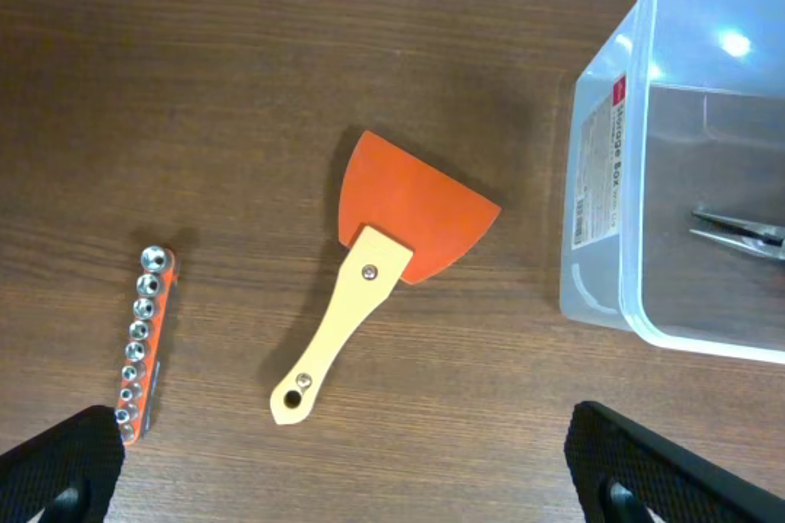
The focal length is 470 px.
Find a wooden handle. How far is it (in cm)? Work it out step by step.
Pixel: (377, 262)
Edges: (279, 423), (390, 238)
Span in the image = sqrt((390 - 279)**2 + (423 - 238)**2) = 216 px
Real span ~ 12.8 cm
Distance = focal length * real span / span in the image = 470 * 12.8 / 216 = 27.9 cm
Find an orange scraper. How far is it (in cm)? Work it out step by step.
Pixel: (415, 218)
Edges: (286, 423), (433, 169)
Span in the image = sqrt((433 - 286)**2 + (423 - 169)**2) = 293 px
Real span ~ 17.8 cm
Distance = focal length * real span / span in the image = 470 * 17.8 / 293 = 28.6 cm
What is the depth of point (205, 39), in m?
0.32
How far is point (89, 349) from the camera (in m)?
0.30
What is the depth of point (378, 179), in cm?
29.4
